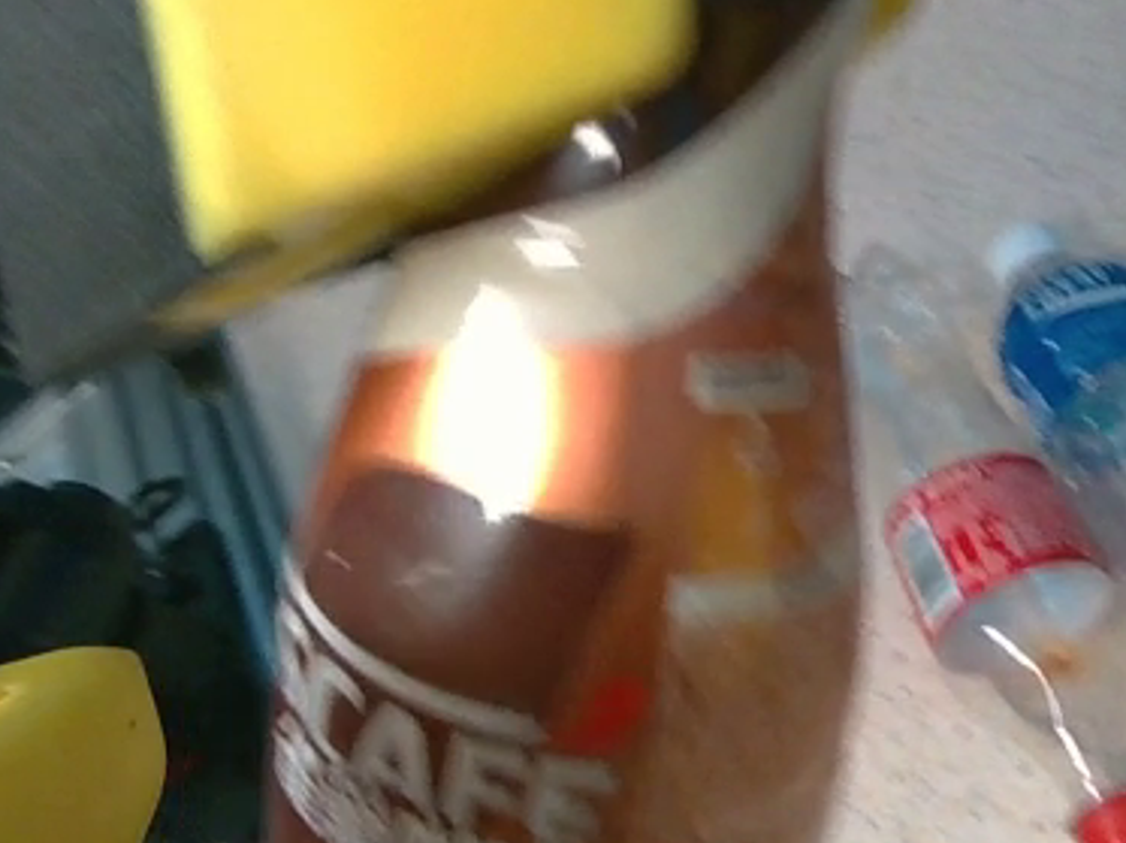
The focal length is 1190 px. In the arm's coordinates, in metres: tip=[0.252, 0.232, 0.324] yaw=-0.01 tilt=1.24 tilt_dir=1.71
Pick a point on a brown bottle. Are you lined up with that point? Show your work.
Brown bottle: pixel (569, 587)
Where the gripper would land if lowered straight down: (769, 737)
Offset right in the picture ≈ -0.010 m
Offset up in the picture ≈ 0.007 m
Picture right, in the arm's axes = (cos(yaw), sin(yaw)) = (cos(-0.01), sin(-0.01)) = (1.000, -0.010)
Picture up, in the arm's axes = (-sin(yaw), cos(yaw)) = (0.010, 1.000)
Move = offset right * picture right + offset up * picture up = -0.010 * (1.000, -0.010) + 0.007 * (0.010, 1.000) = (-0.010, 0.007) m
Goal = tip + move = (0.252, 0.232) + (-0.010, 0.007) = (0.242, 0.239) m
Distance to move = sqrt((-0.010)^2 + 0.007^2) = 0.012 m
Lined up (within 0.02 m)? 0.012 < 0.02, so yes
